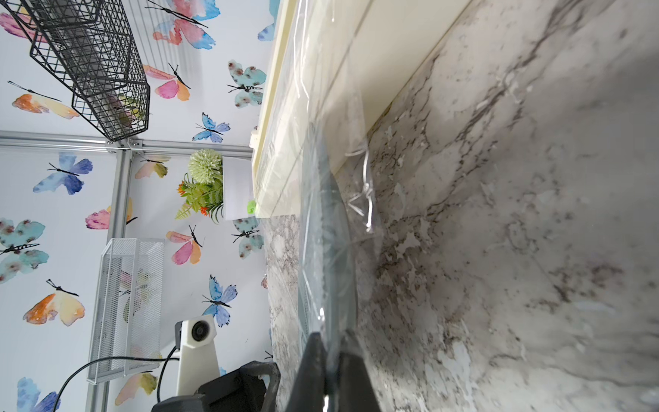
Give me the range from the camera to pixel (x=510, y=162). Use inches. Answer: 4.6 in
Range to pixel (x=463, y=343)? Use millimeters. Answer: 142 mm
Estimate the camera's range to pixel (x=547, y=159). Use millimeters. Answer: 104 mm
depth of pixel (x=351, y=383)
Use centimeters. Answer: 7.0 cm
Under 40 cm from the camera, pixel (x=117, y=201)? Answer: Nope
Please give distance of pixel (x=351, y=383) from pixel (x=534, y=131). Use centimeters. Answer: 11.7 cm
